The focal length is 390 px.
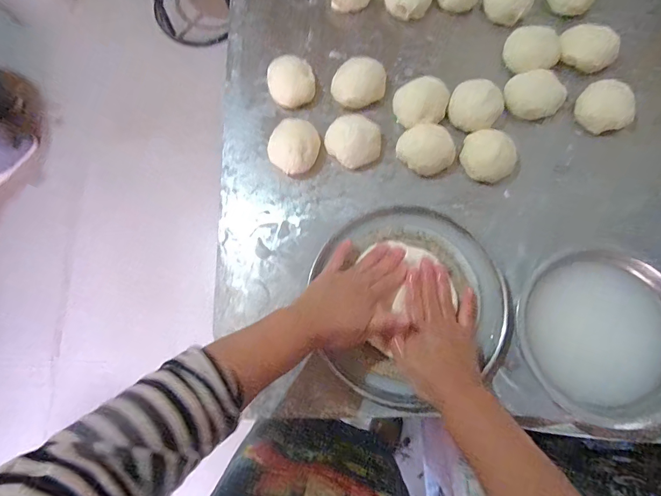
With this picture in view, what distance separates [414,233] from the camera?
0.501m

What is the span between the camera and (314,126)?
554 millimetres

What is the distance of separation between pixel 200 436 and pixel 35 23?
7.090ft

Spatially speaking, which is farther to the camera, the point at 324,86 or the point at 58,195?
the point at 58,195

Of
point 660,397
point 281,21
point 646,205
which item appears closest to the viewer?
point 660,397

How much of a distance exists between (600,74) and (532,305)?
0.360m

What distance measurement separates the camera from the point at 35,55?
177.3cm

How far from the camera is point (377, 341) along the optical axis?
0.465 m

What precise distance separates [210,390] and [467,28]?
599 mm

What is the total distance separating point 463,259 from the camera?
49.1 cm

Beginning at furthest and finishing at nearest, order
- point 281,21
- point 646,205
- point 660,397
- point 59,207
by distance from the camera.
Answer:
point 59,207
point 281,21
point 646,205
point 660,397

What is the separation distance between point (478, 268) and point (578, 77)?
333mm

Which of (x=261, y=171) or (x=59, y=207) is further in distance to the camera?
(x=59, y=207)

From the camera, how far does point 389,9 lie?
1.922 ft

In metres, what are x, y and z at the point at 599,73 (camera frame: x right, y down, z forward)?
(0.386, -0.250, 0.559)

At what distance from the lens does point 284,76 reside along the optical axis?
54.8 cm

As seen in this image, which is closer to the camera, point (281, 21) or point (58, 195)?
point (281, 21)

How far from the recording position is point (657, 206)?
515mm

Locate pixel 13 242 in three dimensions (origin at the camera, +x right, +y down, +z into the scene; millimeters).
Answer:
(-1185, -21, 1459)

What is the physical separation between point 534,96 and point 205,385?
0.538 metres

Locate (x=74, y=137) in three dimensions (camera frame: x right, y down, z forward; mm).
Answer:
(-1026, -441, 1565)

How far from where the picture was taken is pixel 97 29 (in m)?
1.839

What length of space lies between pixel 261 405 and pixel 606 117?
1.909 feet
